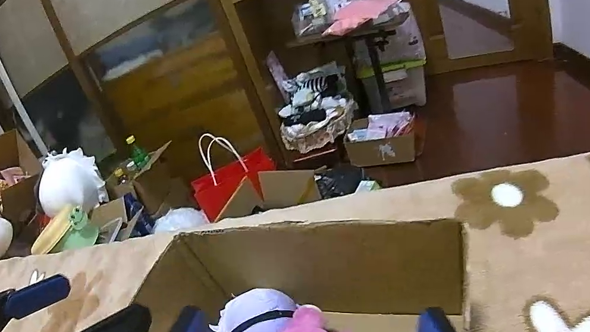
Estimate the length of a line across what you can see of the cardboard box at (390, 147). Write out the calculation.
True size ≈ 23.4 cm
Edge pixels: (348, 156), (415, 142)
Size in pixels = √((415 - 348)² + (156 - 142)²) = 68 px
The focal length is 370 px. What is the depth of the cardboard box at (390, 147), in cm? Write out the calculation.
Depth = focal length × true size / size in pixels = 370 × 23.4 / 68 = 127.3 cm
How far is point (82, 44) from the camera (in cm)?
115.5
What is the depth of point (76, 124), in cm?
151.5
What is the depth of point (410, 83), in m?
1.431
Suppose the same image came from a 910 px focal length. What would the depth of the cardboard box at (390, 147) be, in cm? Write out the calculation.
Depth = focal length × true size / size in pixels = 910 × 23.4 / 68 = 313.1 cm
